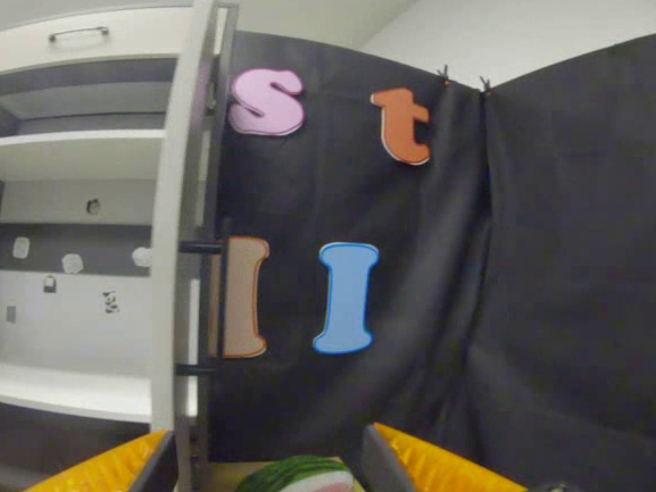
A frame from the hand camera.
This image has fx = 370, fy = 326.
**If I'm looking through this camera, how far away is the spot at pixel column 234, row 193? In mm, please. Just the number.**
863

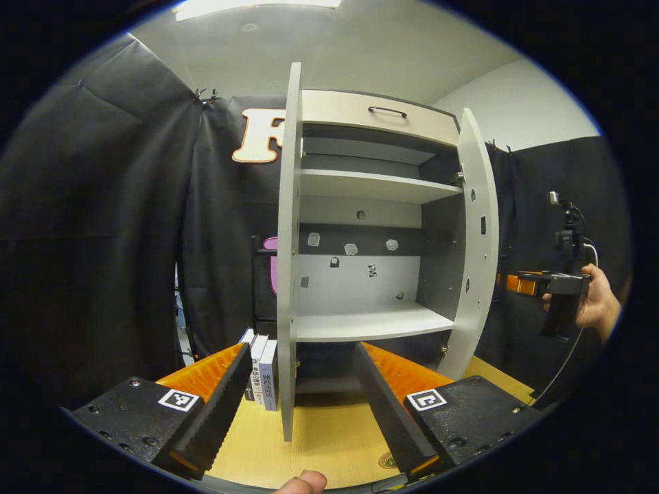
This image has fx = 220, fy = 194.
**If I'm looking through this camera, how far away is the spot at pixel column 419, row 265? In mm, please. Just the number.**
805

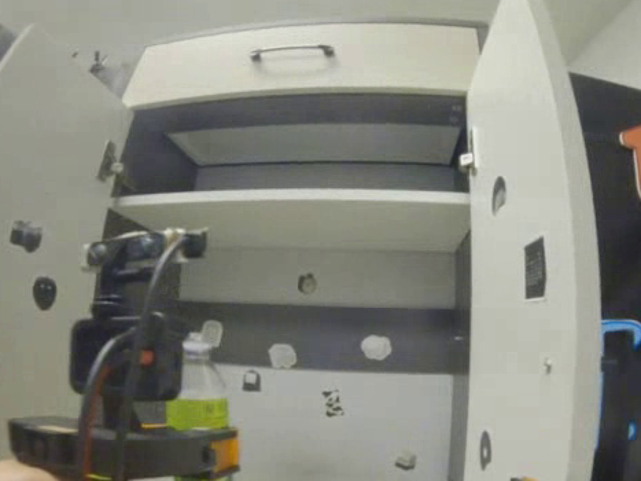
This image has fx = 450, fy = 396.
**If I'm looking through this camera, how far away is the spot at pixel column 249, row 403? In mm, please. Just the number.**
748

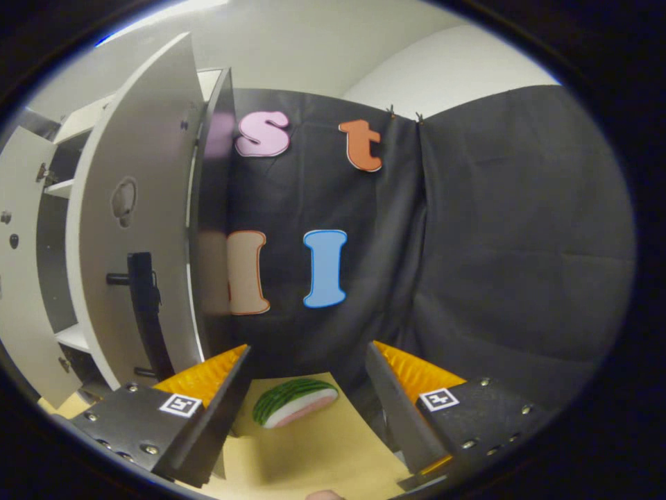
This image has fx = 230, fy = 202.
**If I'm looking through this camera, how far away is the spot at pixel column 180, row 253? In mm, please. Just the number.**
293

